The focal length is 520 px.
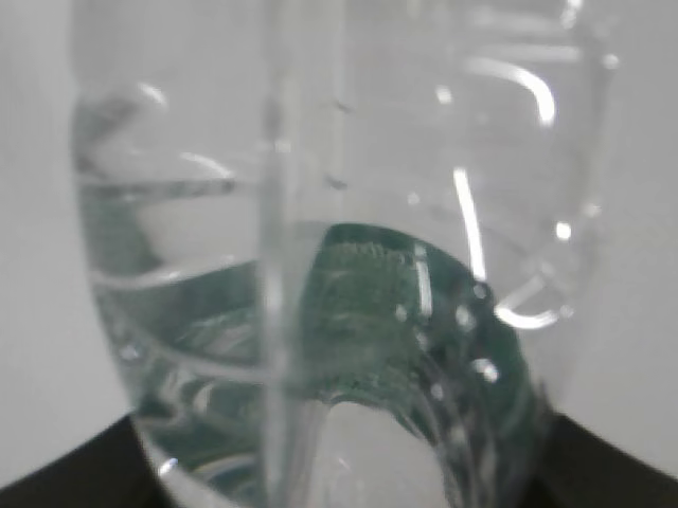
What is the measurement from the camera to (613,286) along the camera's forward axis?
0.294 m

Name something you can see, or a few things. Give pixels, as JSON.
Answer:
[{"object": "bottle", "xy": [339, 159]}]

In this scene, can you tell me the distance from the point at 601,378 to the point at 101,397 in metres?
0.323

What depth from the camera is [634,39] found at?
30.2cm

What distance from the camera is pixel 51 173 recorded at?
30.0cm

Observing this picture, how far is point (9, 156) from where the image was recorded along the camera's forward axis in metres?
0.264

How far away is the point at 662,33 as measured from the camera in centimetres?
29.4

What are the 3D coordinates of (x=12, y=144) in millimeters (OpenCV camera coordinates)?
(-167, -46, 266)

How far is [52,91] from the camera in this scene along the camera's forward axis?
300 mm

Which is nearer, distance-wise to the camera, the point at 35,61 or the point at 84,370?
the point at 35,61

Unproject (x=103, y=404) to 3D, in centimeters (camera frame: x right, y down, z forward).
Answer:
(-16.8, 12.0, 37.0)

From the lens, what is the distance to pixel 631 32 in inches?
11.89

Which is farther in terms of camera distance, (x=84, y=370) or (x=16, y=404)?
(x=84, y=370)

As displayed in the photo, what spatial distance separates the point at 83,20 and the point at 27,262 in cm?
15.0

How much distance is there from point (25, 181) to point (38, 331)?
84 mm

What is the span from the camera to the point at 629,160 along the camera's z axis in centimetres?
29.8

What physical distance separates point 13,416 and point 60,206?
11.8 cm

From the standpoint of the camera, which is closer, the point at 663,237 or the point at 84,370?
the point at 663,237
